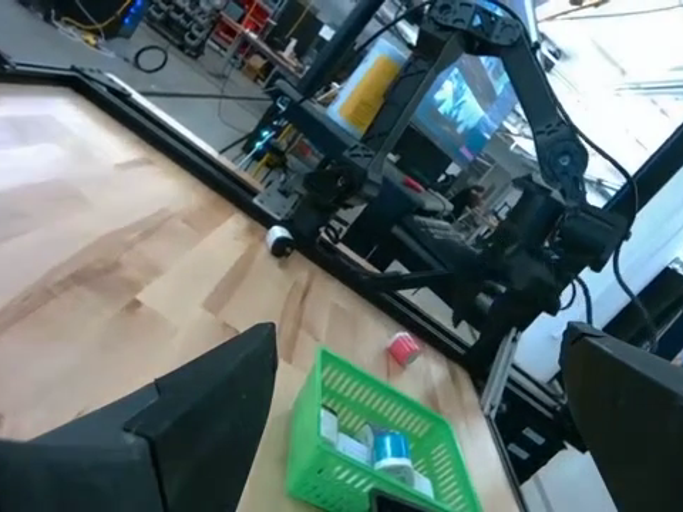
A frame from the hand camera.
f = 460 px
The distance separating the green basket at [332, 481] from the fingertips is 23.0 centimeters.
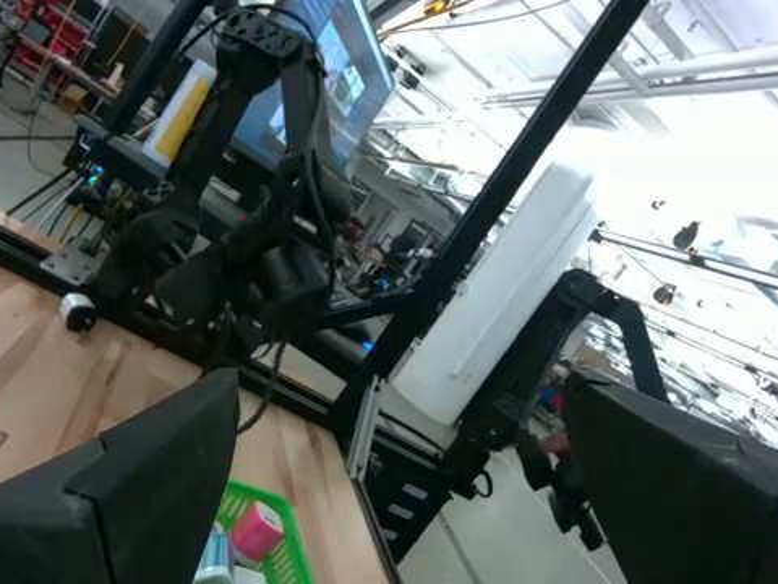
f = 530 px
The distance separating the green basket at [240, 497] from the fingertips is 33.5 centimeters.
